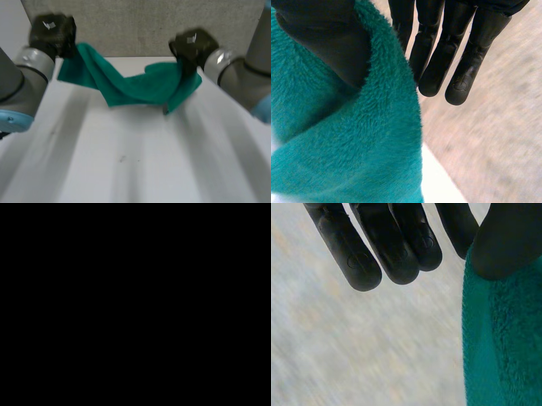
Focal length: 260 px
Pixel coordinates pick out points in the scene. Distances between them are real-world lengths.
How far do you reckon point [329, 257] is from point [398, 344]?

~0.263 meters

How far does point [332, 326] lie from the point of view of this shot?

The camera is 0.621 meters from point [332, 326].

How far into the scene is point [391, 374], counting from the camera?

About 0.625 meters.

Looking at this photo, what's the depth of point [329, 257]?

It's about 0.619 meters away.

